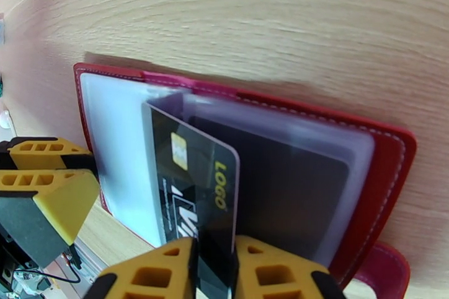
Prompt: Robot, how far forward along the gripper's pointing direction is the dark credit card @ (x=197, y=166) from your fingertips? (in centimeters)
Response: 0.7 cm

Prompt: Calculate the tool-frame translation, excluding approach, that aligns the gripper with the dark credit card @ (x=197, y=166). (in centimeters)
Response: Left: 0.6 cm; up: 3.4 cm

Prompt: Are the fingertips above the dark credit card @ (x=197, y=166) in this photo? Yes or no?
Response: No

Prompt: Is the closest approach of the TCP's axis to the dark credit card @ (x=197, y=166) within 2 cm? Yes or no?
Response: No

